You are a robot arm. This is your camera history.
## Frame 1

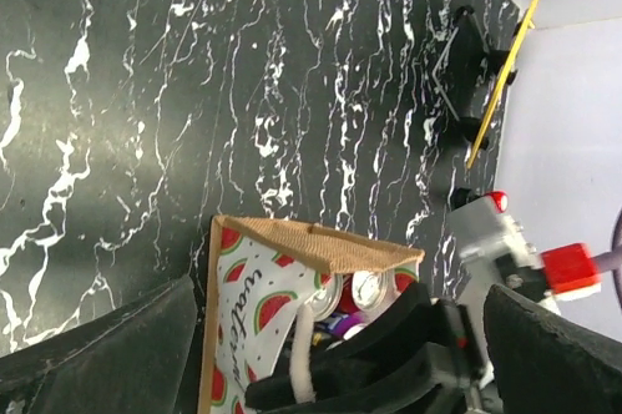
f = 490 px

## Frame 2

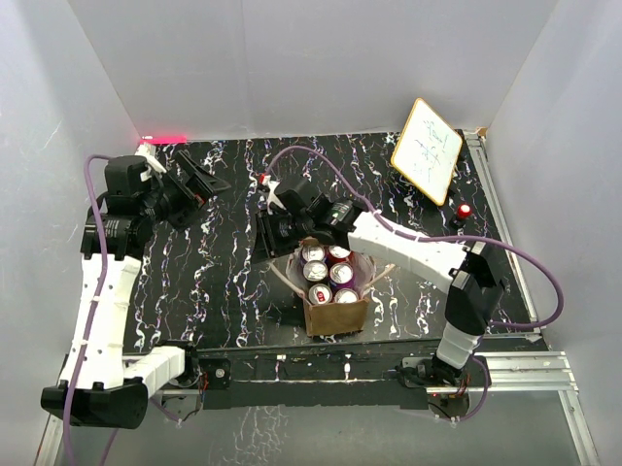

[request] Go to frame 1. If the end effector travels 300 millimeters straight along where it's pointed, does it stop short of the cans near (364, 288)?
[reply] No.
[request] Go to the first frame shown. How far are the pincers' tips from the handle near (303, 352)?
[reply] About 144 millimeters.
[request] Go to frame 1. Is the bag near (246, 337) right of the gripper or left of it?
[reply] Left.
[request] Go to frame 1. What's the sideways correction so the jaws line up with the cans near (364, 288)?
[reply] 21 millimeters to the right.
